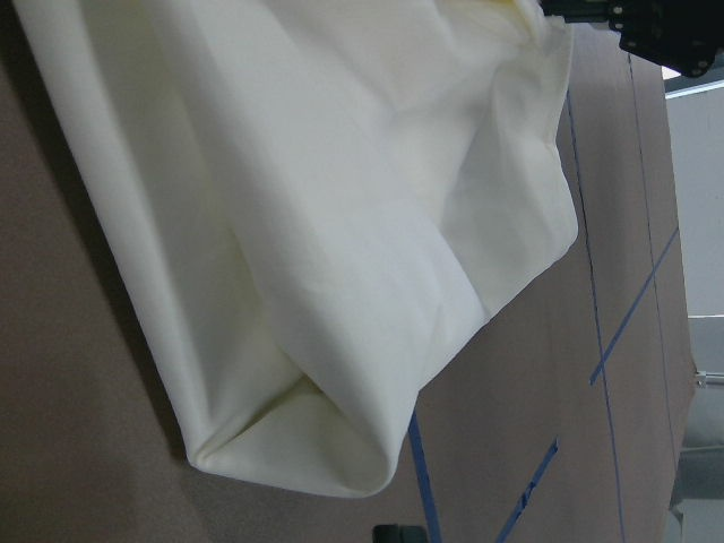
Estimate how far from the lens the point at [139, 137] is. 0.17 metres
Does the point at [130, 410] appear closer to the camera than the point at [488, 372] in this picture? Answer yes or no. Yes
From where this photo was taken, how far away is the point at [2, 42]? 0.14 metres
Distance of the point at [49, 312] from the lens? 0.14 metres
Please compute the straight-line distance between the point at [49, 312] and the point at [2, 42]. 0.07 metres
camera to the point at [134, 430] distance pls 0.16 metres
